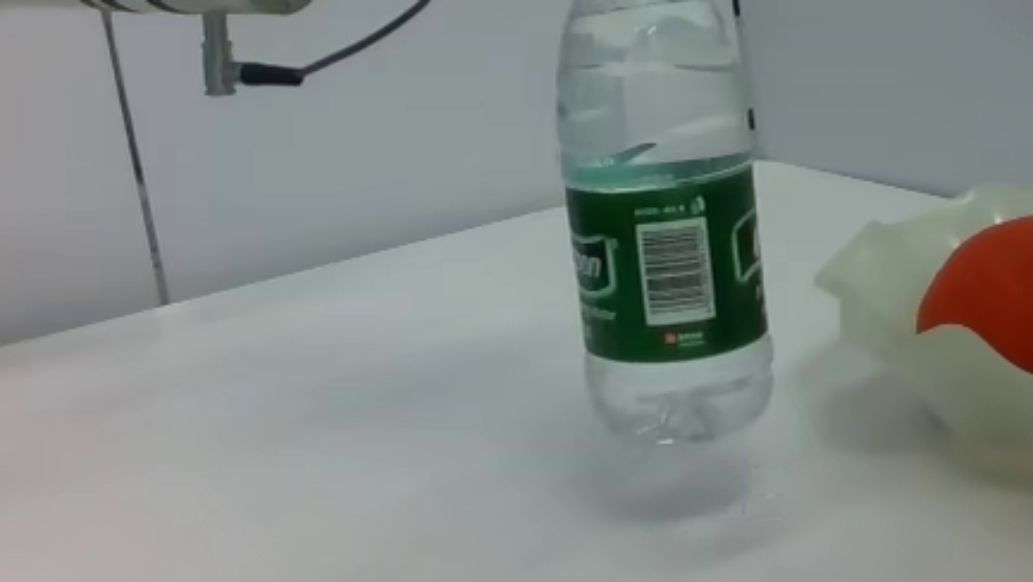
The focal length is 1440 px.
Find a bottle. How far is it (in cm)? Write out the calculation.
Position in the image: (652, 115)
Endpoints: (561, 163), (749, 144)
Apparent size = √((749 − 561)² + (163 − 144)²) = 189 px
Real size ≈ 5.9 cm
Distance from the camera = focal length × real size / apparent size = 1440 × 5.9 / 189 = 45.0 cm
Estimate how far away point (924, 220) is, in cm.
60.6
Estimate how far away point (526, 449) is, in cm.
56.0
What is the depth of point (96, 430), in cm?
65.1
